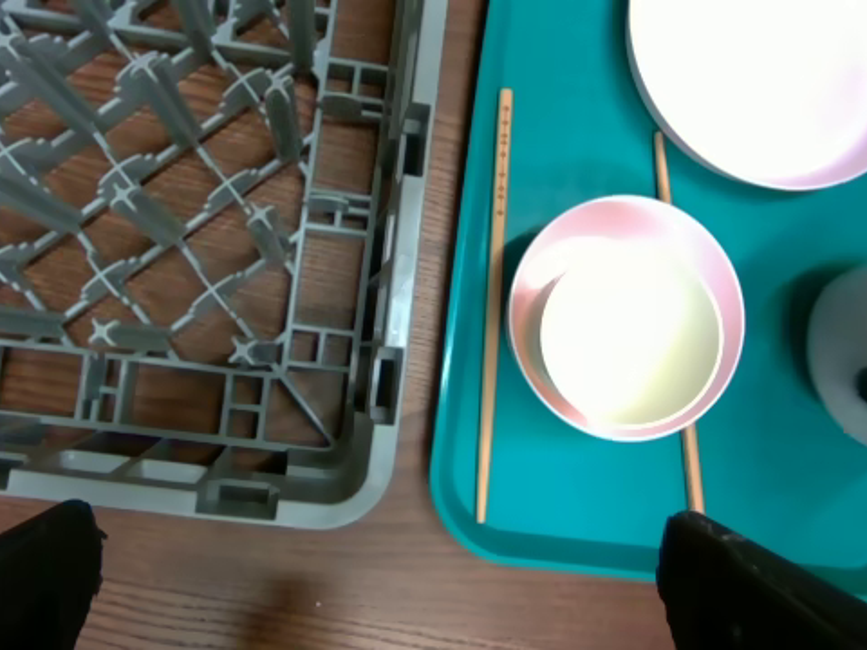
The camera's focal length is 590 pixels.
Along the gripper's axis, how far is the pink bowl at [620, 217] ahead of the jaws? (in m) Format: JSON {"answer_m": 0.212}
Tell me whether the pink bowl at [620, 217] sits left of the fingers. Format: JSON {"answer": false}
